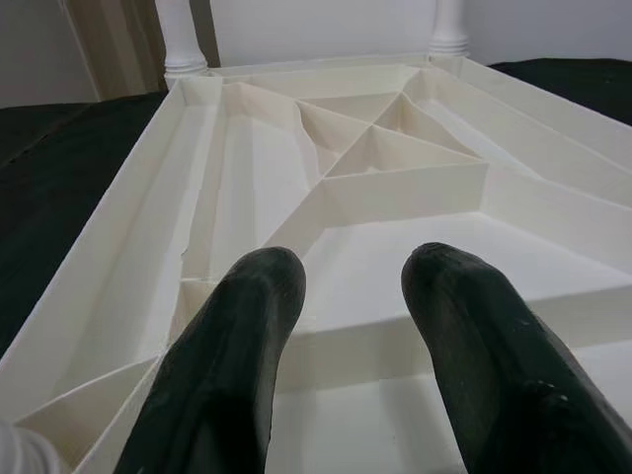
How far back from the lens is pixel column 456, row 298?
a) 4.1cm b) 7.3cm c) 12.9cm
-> b) 7.3cm
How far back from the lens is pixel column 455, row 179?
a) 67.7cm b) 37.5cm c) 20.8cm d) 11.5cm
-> c) 20.8cm
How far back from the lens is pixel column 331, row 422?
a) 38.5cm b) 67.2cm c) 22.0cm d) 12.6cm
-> d) 12.6cm
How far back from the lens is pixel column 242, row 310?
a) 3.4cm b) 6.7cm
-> b) 6.7cm
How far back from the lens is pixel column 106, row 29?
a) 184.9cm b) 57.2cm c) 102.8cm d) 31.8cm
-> c) 102.8cm
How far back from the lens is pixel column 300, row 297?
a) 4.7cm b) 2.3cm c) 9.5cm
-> c) 9.5cm
